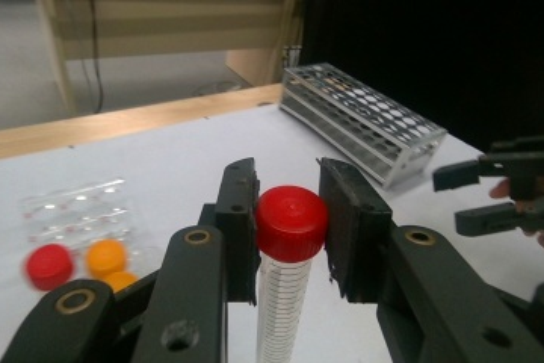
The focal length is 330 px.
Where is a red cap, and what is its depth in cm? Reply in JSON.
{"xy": [290, 209], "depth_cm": 9.7}
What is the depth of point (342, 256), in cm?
8.5
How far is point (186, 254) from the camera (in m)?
0.067
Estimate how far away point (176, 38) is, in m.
1.538
